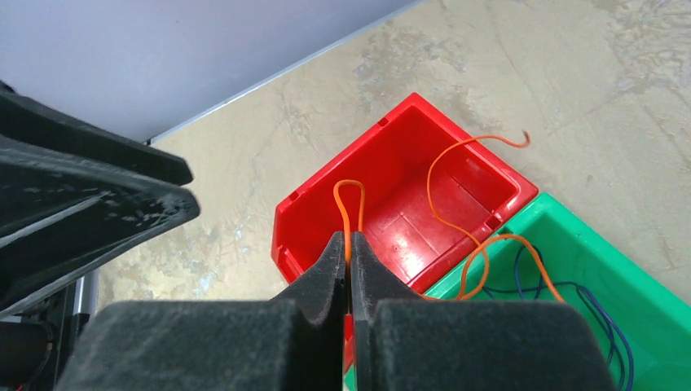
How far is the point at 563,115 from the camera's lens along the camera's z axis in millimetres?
308

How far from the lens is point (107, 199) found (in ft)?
0.432

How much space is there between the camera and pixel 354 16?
461mm

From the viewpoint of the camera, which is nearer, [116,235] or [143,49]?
[116,235]

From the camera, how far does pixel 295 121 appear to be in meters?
0.413

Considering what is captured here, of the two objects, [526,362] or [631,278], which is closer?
[526,362]

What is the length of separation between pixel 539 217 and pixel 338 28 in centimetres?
37.9

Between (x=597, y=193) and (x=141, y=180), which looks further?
(x=597, y=193)

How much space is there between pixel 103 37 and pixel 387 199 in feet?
1.227

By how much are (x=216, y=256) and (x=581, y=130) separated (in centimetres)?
36.7

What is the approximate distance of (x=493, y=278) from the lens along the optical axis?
0.247 meters

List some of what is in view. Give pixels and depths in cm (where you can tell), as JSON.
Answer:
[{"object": "single orange-red cable", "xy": [429, 181]}, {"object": "green bin", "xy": [644, 322], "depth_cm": 18.6}, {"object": "red bin", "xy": [391, 175], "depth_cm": 31.4}]

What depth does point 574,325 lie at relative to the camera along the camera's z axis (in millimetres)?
33

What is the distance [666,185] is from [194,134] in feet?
1.622

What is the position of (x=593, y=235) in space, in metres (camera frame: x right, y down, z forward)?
(0.132, 0.019, 0.192)

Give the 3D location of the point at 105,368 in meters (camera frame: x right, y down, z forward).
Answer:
(-0.022, 0.015, 0.031)

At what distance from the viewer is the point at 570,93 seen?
31.3 centimetres

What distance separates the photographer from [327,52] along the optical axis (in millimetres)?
442
